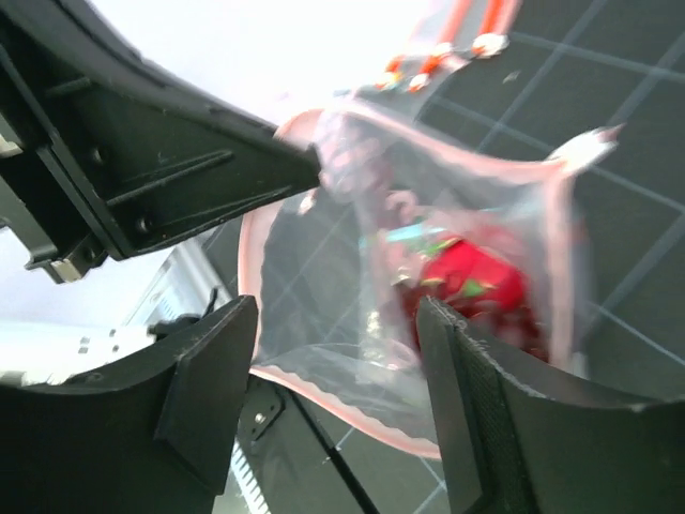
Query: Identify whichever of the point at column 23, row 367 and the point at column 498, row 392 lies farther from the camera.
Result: the point at column 23, row 367
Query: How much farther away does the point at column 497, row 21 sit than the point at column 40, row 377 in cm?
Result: 12.0 centimeters
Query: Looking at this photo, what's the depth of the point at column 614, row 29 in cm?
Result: 43.3 centimeters
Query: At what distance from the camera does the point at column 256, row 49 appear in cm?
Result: 65.9 centimeters
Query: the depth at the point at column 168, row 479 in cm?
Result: 7.6 centimeters
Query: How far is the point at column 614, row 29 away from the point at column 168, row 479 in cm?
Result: 55.1 centimeters
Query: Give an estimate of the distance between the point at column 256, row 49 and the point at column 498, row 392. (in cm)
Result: 70.3 centimeters
